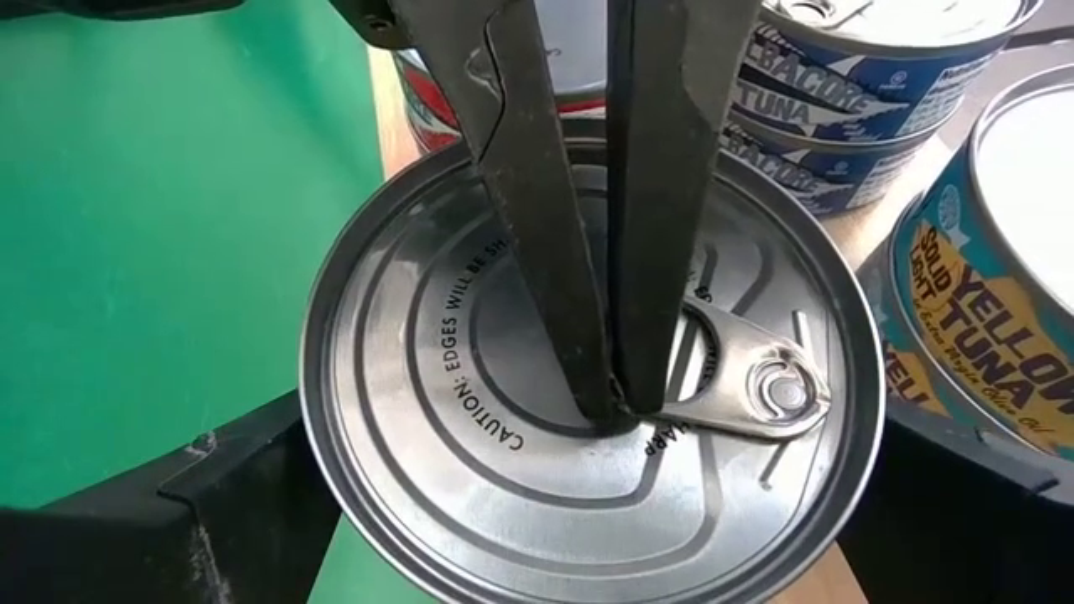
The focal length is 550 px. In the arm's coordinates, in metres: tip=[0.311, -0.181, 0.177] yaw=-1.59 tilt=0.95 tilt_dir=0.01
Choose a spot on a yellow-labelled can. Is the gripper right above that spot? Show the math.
Yellow-labelled can: at (990, 319)
Going straight down, the gripper lands at: (589, 395)
Error right in the image ≈ 0.073 m
Error up in the image ≈ 0.007 m
Image right, in the arm's axes = (cos(yaw), sin(yaw)) = (cos(-1.59), sin(-1.59)) = (-0.019, -1.000)
Image up, in the arm's axes = (-sin(yaw), cos(yaw)) = (1.000, -0.019)
Move = error right × image right + error up × image up = 0.073 × (-0.019, -1.000) + 0.007 × (1.000, -0.019) = (0.006, -0.073) m
Goal = tip + move = (0.311, -0.181) + (0.006, -0.073) = (0.317, -0.254) m
Length of the move = √(0.006² + (-0.073)²) = 0.073 m
Lined up (within 0.02 m)? 0.073 ≥ 0.02, so no
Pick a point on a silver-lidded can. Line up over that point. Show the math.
Silver-lidded can: at (502, 418)
Going straight down, the gripper lands at: (589, 395)
Error right in the image ≈ -0.014 m
Error up in the image ≈ -0.015 m
Image right, in the arm's axes = (cos(yaw), sin(yaw)) = (cos(-1.59), sin(-1.59)) = (-0.019, -1.000)
Image up, in the arm's axes = (-sin(yaw), cos(yaw)) = (1.000, -0.019)
Move = error right × image right + error up × image up = -0.014 × (-0.019, -1.000) + (-0.015) × (1.000, -0.019) = (-0.015, 0.014) m
Goal = tip + move = (0.311, -0.181) + (-0.015, 0.014) = (0.296, -0.167) m
Length of the move = √((-0.015)² + 0.014²) = 0.021 m
Lined up before the move (within 0.02 m)? 0.021 ≥ 0.02, so no
